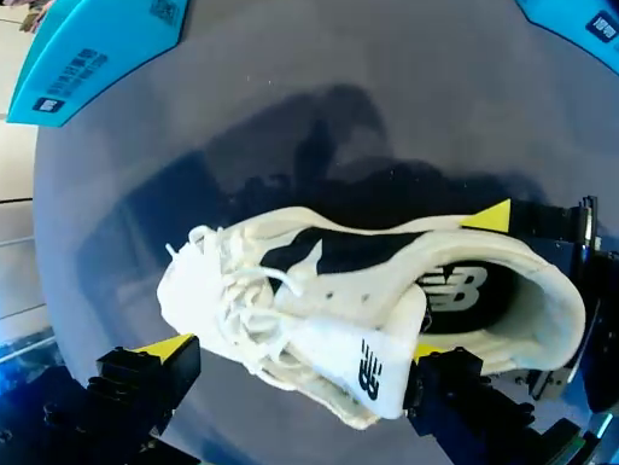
distance camera to point column 350, row 210 = 19.2 centimeters
distance camera to point column 308, row 98 = 18.9 centimeters
distance camera to the dark insole at pixel column 456, row 294 = 14.3 centimeters
distance camera to point column 309, row 68 = 18.6 centimeters
distance camera to point column 281, row 396 = 22.6 centimeters
distance camera to point column 194, row 197 = 22.3 centimeters
point column 126, row 248 vs point column 507, row 216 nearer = point column 507, row 216
the dark insole at pixel column 456, row 294–point column 507, row 216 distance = 5.9 centimeters
